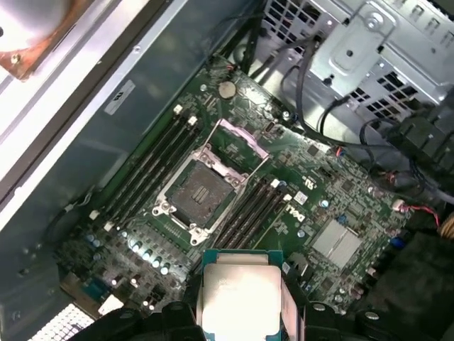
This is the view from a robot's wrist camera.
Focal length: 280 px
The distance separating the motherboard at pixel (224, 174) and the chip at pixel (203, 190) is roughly three centimetres.
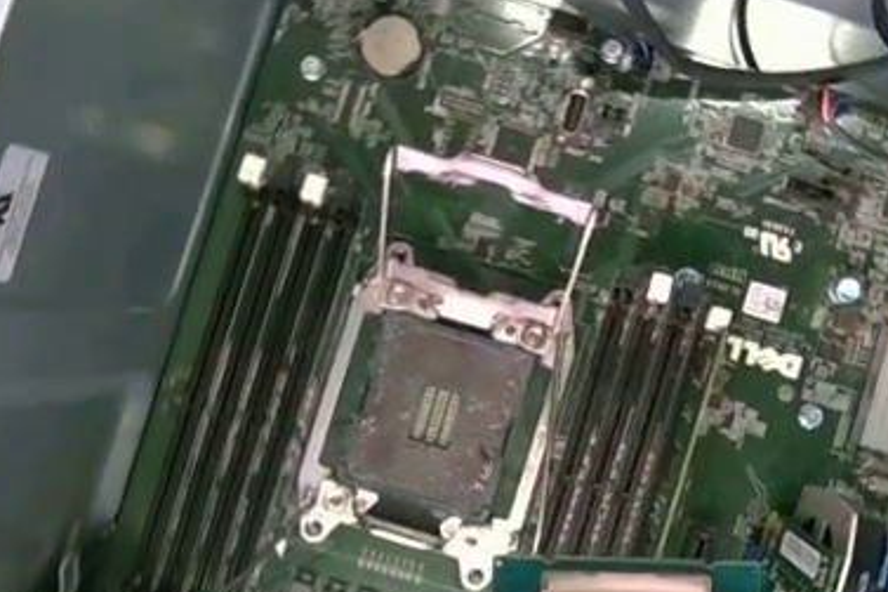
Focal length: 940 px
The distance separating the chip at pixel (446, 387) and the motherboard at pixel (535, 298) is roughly four centimetres.
